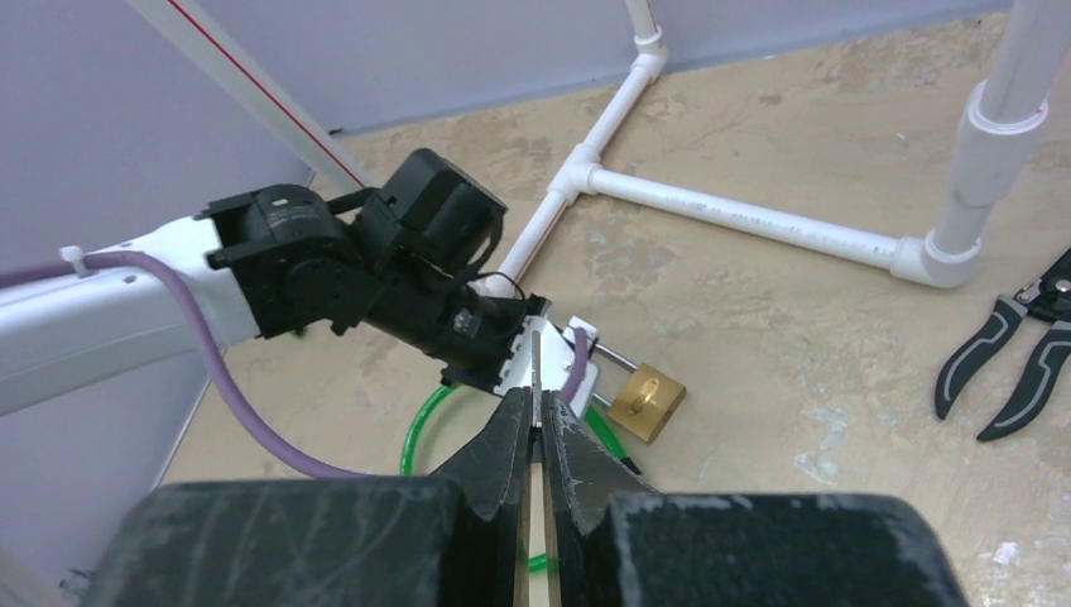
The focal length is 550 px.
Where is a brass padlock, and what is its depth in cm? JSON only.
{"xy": [652, 392], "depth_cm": 46.4}
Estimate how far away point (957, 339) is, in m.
0.402
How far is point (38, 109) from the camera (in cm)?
63.7
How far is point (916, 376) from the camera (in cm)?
40.2
